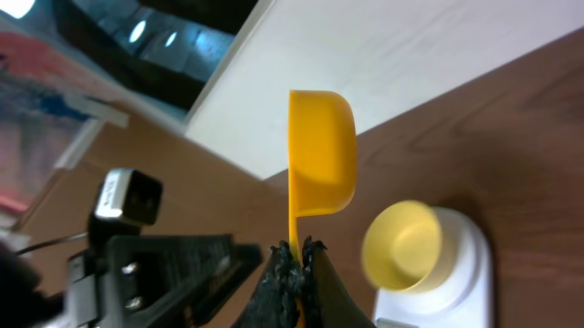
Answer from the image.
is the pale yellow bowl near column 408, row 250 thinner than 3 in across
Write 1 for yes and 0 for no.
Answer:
0
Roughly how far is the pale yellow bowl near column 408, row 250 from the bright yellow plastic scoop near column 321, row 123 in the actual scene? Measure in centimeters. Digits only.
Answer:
35.1
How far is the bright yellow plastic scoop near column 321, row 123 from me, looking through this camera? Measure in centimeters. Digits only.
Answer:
12.4
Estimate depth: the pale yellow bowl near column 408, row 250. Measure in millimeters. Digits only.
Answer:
409
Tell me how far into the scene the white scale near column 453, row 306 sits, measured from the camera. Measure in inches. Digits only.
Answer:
13.3
